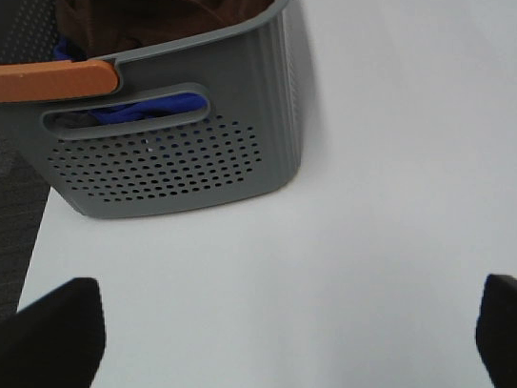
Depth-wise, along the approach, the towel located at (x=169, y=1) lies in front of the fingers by 17 in.
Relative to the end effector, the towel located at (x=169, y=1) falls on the left.
